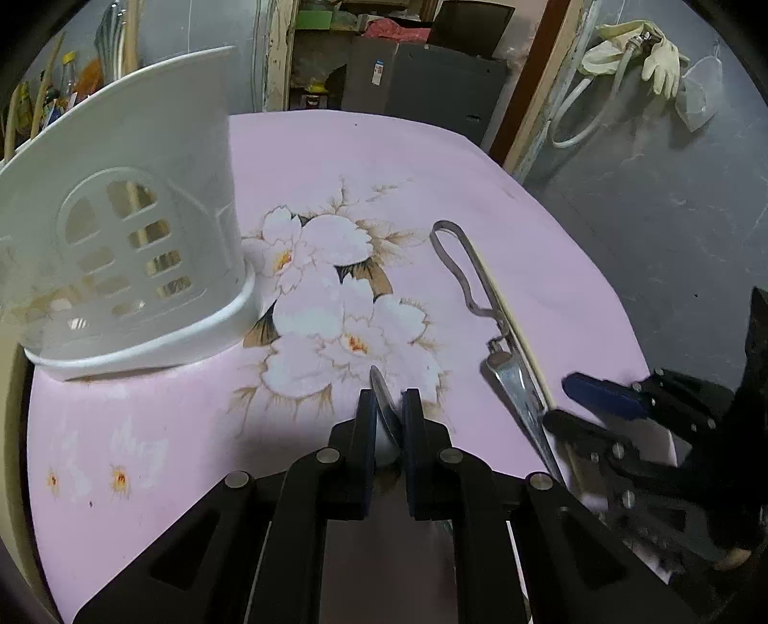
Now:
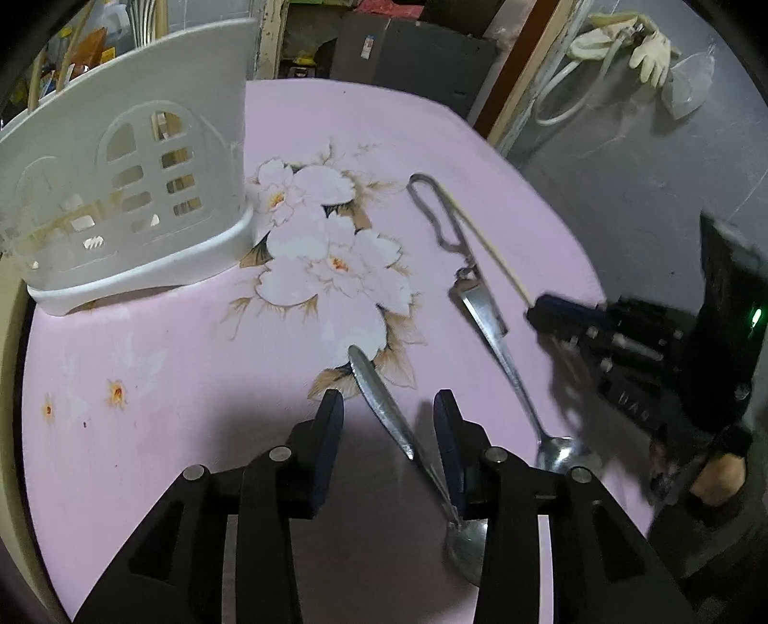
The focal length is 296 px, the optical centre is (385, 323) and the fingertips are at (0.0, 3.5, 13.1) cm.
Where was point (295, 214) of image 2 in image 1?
[305, 279]
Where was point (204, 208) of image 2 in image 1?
[192, 287]
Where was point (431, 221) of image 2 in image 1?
[459, 279]
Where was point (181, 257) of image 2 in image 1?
[174, 338]
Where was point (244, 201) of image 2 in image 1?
[243, 270]
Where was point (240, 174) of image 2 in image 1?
[234, 240]
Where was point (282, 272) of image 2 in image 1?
[290, 355]
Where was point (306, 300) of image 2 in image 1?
[319, 391]
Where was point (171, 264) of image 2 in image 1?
[165, 346]
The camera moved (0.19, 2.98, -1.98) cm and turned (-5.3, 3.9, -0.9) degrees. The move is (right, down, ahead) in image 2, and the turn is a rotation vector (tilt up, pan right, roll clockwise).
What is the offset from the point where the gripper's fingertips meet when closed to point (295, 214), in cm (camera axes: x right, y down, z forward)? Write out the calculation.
Match in image 1: (305, 279)
Lens distortion: too large to triangulate
Depth by eye ≈ 17.5 cm
Right of the camera ≈ -5.7 cm
Down from the camera ≈ -7.0 cm
From the fingertips = (right, down, depth) − fingertips = (-5.7, -7.0, 17.5) − (0.0, 3.5, 13.1) = (-5.7, -10.5, 4.4) cm
Between the fingers? no
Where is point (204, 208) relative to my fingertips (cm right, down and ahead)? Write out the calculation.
Match in image 1: (192, 287)
Lens distortion: too large to triangulate
Depth by eye ≈ 11.2 cm
Right of the camera ≈ -8.5 cm
Down from the camera ≈ -5.4 cm
From the fingertips = (right, down, depth) − fingertips = (-8.5, -5.4, 11.2) − (0.0, 3.5, 13.1) = (-8.5, -8.9, -1.9) cm
Between the fingers? no
